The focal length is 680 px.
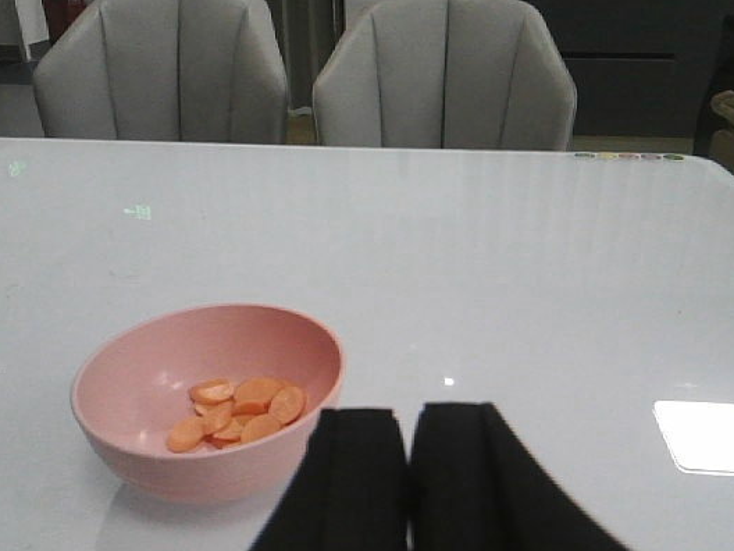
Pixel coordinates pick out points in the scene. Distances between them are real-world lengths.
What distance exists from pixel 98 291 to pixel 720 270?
1.703ft

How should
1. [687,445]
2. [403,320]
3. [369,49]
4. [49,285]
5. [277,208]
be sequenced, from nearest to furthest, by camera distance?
[687,445] < [403,320] < [49,285] < [277,208] < [369,49]

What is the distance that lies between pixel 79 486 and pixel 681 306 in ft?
1.425

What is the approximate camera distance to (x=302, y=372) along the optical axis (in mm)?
407

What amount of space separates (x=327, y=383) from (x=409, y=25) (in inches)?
40.21

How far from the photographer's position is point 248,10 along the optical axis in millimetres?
1292

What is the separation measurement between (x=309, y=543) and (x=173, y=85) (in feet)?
4.533

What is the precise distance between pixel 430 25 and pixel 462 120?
18.2 cm

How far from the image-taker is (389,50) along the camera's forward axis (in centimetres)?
125.4

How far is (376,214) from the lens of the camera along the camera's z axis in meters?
0.699

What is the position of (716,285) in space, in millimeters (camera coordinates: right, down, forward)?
(288, 9, 557)

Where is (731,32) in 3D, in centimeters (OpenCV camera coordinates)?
(99.7, -66.2, 184.7)

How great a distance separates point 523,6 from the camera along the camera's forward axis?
1245 millimetres

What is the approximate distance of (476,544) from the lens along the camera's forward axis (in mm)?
78

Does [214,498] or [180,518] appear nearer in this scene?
[214,498]

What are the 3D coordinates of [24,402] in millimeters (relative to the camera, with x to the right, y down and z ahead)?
(-208, 77, 430)

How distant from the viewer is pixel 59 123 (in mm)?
1282

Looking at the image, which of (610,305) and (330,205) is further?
(330,205)

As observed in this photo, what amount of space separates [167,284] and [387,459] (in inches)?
19.75

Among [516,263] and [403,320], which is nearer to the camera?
[403,320]

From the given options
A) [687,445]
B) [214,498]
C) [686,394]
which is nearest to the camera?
[214,498]

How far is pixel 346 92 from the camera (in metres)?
1.228

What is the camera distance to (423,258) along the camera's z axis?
0.606 metres
